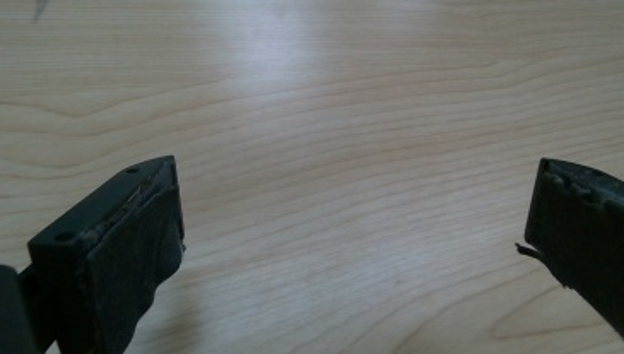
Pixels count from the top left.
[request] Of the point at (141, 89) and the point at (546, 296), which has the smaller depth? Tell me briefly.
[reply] The point at (546, 296) is closest.
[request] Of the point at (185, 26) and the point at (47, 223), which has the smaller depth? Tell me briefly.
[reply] The point at (47, 223) is closest.
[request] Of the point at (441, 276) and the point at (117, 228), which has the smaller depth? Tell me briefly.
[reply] The point at (117, 228) is closest.
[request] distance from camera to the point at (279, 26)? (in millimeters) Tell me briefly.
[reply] Roughly 200 millimeters from the viewpoint.
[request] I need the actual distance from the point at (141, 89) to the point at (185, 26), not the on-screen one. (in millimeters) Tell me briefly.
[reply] That's roughly 51 millimeters.
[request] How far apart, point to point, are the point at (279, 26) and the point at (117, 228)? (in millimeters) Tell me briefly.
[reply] 163 millimeters
